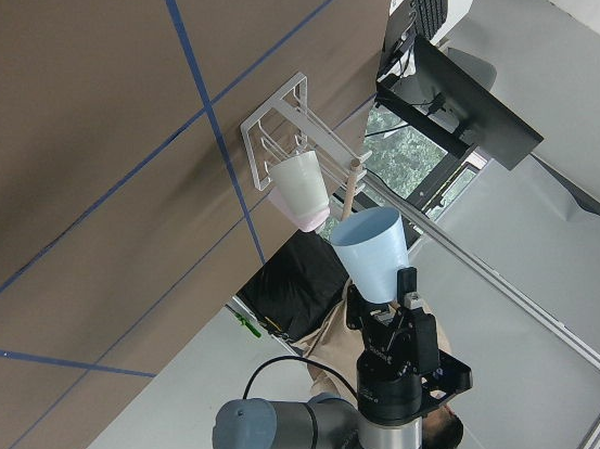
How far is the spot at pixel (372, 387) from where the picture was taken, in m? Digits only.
0.597

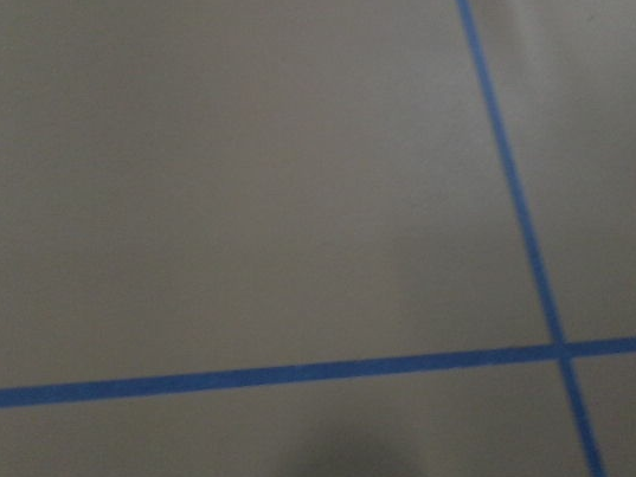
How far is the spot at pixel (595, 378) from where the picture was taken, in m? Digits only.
0.340

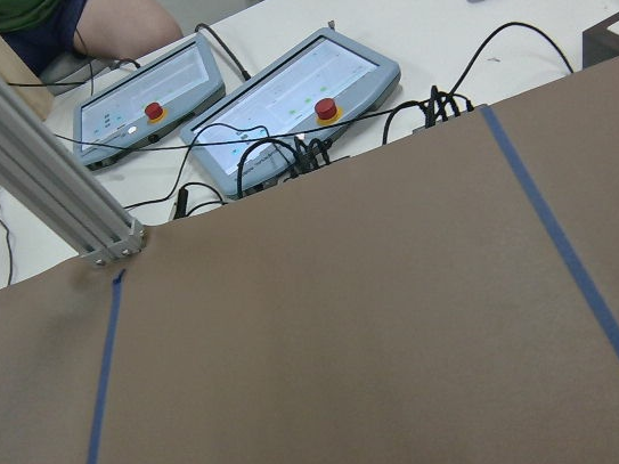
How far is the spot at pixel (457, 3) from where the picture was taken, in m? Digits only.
0.798

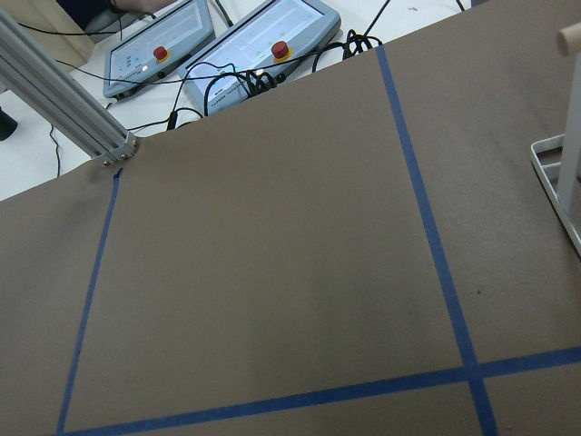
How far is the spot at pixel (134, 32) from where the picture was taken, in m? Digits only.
1.076

